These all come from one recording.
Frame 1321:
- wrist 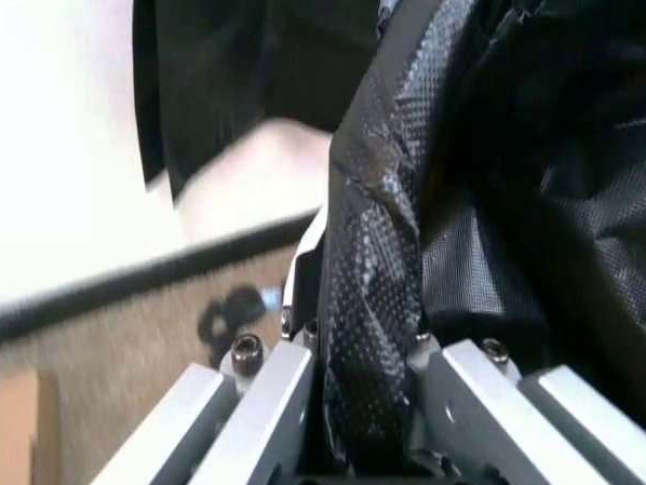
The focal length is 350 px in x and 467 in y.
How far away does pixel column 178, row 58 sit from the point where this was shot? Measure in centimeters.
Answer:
29.1
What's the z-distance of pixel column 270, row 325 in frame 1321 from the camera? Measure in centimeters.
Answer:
57.3
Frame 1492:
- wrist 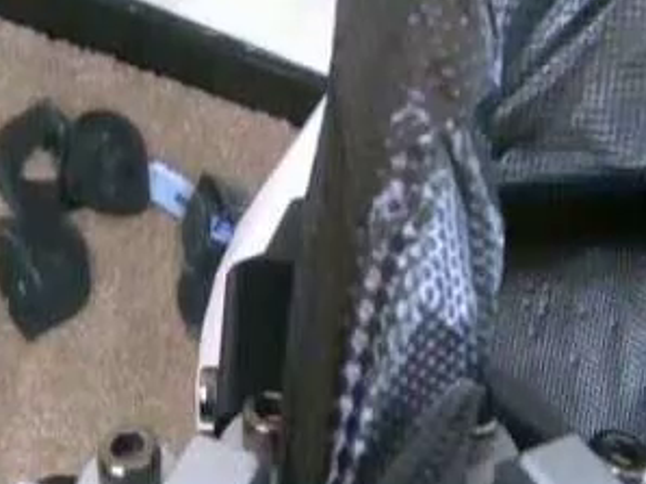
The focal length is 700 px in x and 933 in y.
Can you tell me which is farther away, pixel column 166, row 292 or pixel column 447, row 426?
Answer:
pixel column 166, row 292
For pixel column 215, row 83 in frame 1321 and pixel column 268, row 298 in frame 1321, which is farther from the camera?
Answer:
pixel column 268, row 298 in frame 1321
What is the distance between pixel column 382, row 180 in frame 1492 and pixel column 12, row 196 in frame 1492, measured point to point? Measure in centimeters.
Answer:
43.1
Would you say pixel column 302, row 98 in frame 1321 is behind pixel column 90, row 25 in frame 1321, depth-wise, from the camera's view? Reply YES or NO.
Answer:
YES
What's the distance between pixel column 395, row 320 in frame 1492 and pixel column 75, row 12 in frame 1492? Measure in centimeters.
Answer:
46.0
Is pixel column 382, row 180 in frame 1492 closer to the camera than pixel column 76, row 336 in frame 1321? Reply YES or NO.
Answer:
YES
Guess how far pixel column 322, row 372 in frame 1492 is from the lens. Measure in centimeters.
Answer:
8.5
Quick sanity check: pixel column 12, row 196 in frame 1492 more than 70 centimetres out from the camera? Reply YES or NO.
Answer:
NO
